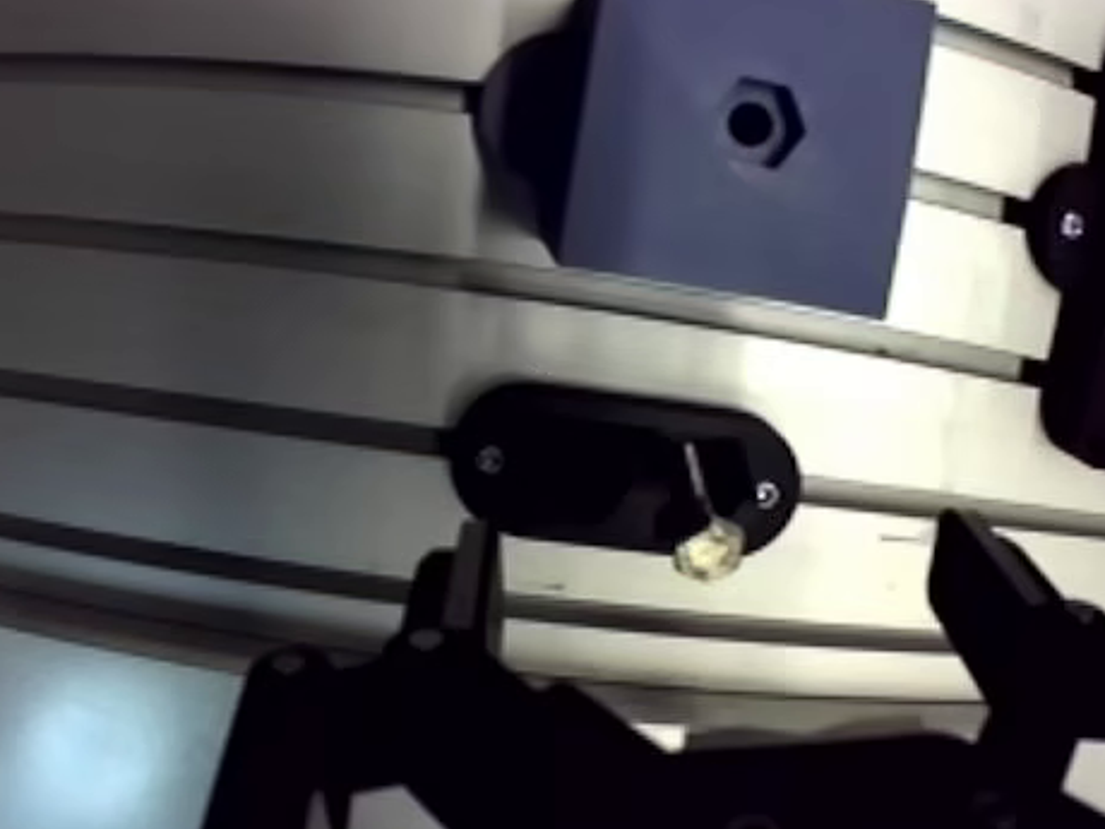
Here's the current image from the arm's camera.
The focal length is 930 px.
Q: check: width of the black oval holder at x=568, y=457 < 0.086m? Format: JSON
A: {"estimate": true}
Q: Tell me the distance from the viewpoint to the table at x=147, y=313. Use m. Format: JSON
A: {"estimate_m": 0.254}
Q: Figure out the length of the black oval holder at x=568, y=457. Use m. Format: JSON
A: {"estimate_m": 0.105}
